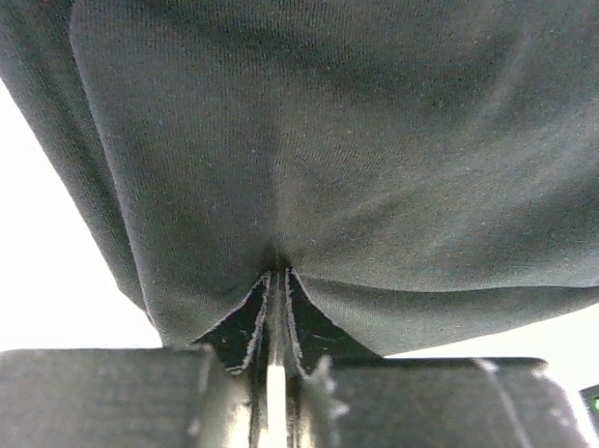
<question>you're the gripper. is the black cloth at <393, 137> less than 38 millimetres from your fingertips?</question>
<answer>No.</answer>
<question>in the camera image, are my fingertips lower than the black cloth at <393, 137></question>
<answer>Yes.</answer>
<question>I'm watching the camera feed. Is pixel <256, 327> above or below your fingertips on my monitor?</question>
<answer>Below.</answer>
